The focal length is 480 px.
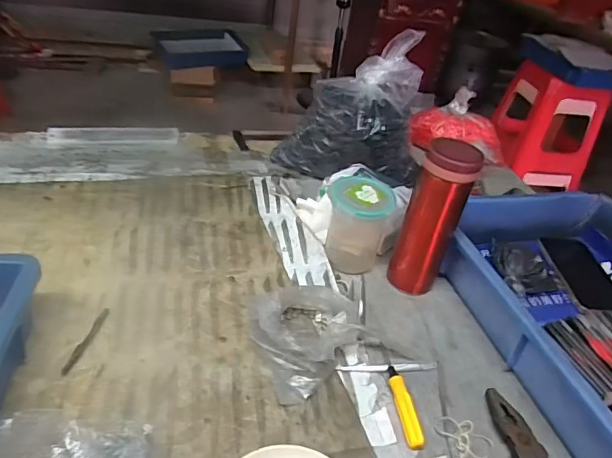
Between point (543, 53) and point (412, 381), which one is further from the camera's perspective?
point (543, 53)

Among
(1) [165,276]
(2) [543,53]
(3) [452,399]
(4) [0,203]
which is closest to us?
(3) [452,399]

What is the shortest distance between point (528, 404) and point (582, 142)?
205.1cm

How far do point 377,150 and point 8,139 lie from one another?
0.56 m

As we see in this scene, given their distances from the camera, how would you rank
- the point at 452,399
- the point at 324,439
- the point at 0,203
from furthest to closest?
1. the point at 0,203
2. the point at 452,399
3. the point at 324,439

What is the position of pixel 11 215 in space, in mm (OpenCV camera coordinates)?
(-366, -16, 596)

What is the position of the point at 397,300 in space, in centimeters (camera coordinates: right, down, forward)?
(11.1, 8.7, 58.1)

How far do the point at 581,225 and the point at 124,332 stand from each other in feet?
2.17

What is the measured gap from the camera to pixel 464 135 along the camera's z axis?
2.866ft

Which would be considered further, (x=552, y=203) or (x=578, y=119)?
(x=578, y=119)

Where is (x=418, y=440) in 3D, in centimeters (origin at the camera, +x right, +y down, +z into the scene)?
(10.1, 18.9, 43.0)

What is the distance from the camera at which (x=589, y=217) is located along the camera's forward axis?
28.17 inches

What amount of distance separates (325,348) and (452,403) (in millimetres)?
141

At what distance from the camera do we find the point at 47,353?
1.475ft

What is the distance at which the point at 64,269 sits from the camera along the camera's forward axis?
542mm

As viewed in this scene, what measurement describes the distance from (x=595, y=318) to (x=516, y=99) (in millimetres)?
1929

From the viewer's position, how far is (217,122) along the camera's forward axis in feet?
8.94

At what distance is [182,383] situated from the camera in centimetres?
44.7

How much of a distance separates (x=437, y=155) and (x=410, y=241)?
113 mm

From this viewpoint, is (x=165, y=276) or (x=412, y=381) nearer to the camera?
(x=412, y=381)

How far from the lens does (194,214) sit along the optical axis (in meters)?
0.66

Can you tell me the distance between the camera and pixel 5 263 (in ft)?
1.44

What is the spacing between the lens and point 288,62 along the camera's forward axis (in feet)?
7.75
